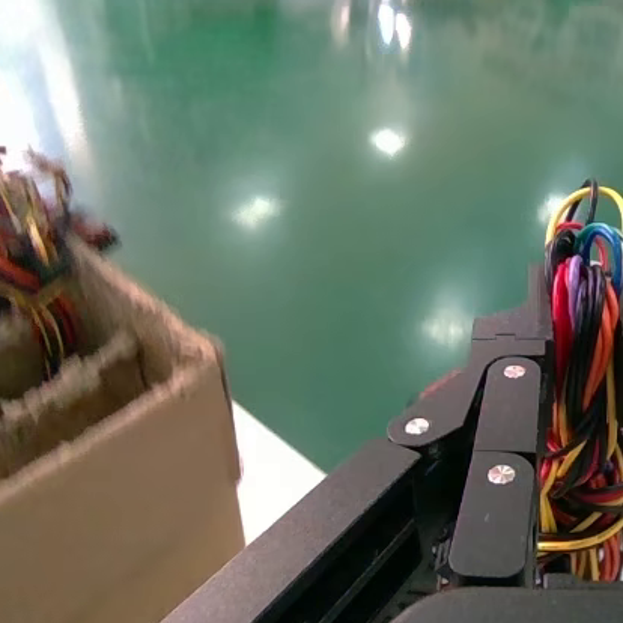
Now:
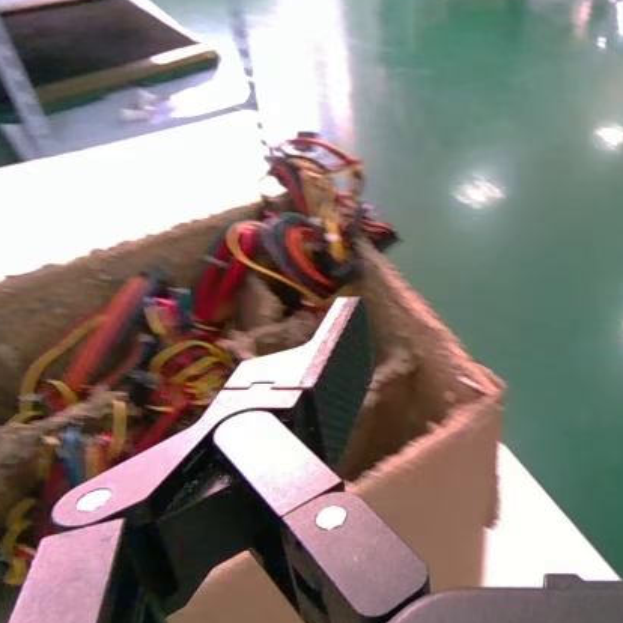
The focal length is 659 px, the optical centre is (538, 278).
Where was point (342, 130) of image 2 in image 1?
[71, 145]
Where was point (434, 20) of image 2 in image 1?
[172, 28]
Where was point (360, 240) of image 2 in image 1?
[72, 242]
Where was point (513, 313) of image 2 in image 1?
[293, 323]
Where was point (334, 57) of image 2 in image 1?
[56, 69]
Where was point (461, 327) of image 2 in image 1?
[237, 344]
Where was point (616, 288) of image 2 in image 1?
[396, 286]
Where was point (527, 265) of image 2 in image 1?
[303, 274]
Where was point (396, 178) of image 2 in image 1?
[147, 197]
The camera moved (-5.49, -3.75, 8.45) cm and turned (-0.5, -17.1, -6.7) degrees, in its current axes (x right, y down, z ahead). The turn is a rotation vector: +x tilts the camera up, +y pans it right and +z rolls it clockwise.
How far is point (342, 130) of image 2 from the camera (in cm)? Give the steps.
In image 1: (71, 145)
Lens distortion: small
With the camera's turn undone = (71, 145) rotated by (0.5, 17.1, 6.7) degrees = (336, 122)
Shift in y = 122 - 130 = -8 px, too small to triangulate
Depth ~ 241.1 cm
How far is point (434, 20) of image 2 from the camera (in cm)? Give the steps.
In image 1: (172, 28)
Lens distortion: small
With the camera's turn undone = (172, 28) rotated by (0.5, 17.1, 6.7) degrees = (425, 21)
Shift in x = 425 - 434 = -9 px, too small to triangulate
Depth ~ 322.6 cm
